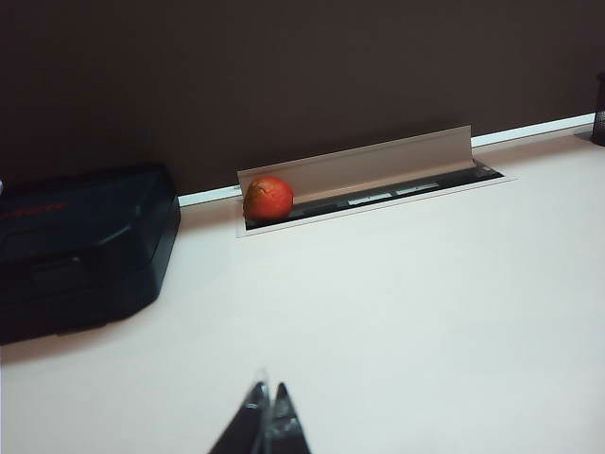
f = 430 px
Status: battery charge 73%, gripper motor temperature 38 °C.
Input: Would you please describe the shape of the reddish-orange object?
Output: The reddish-orange object is round, like a ball.
Input: Assess if the point at (387,79) is at a larger distance from the camera than the point at (536,341).
Output: yes
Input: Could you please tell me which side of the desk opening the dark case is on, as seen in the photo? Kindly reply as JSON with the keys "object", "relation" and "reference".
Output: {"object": "dark case", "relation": "to the left of", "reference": "desk opening"}
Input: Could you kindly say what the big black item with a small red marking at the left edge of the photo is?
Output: It looks like a hard carrying case.
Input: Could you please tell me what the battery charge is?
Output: 73%
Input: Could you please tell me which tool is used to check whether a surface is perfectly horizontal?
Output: A spirit level
Input: What's the depth to the dark case @ (80,246)? Reply in plain English.
Output: Looks like 0.396 metres.
